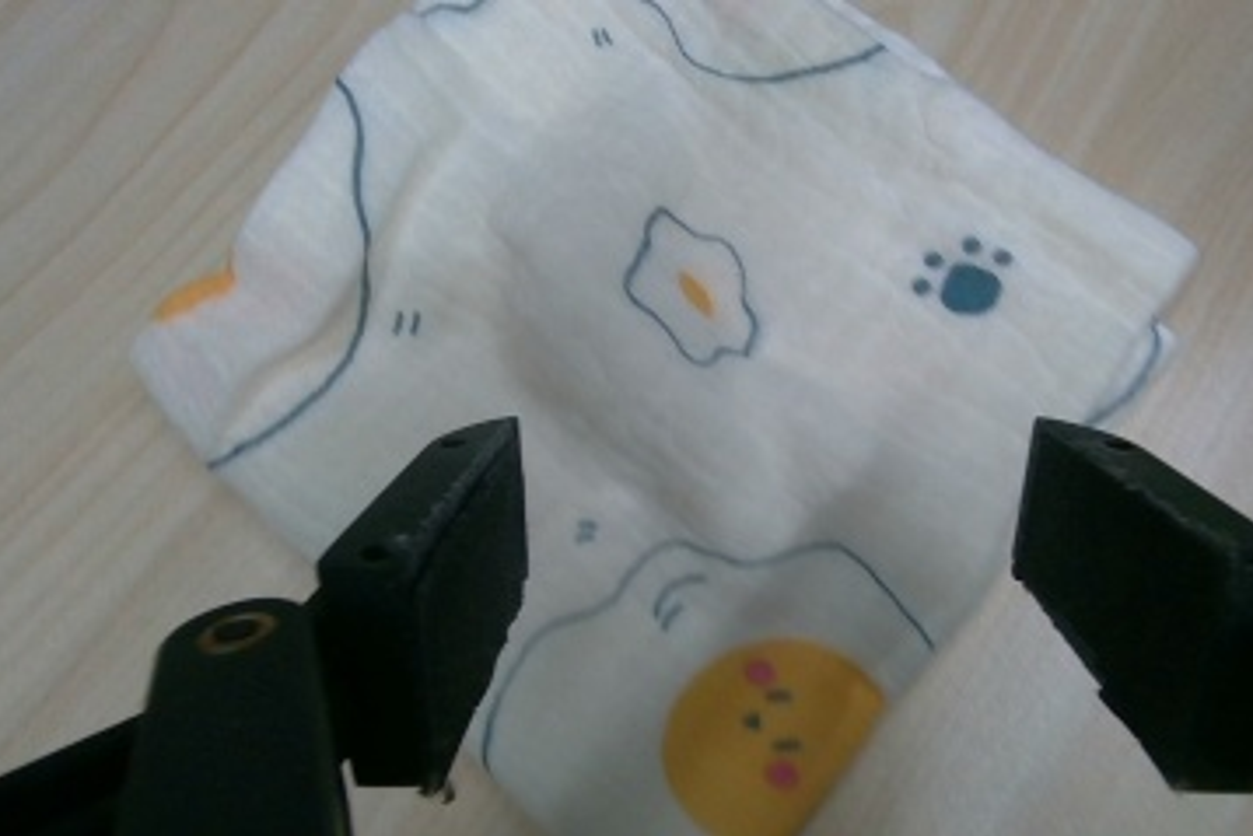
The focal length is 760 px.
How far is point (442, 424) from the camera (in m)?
0.146
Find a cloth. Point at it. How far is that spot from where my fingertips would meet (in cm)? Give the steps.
Where the fingertips would meet: pixel (776, 463), depth ≈ 11.2 cm
Cloth: pixel (659, 225), depth ≈ 15.7 cm
Forward = object depth − fingertip depth = 15.7 − 11.2 = 4.5 cm
Right of the fingertips ≈ -2.0 cm
Down from the fingertips ≈ -4.7 cm
Total distance = √(forward² + right² + down²) = √(4.5² + (-2.0)² + (-4.7)²) = 6.8 cm
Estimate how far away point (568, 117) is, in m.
0.163
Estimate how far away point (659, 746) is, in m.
0.131
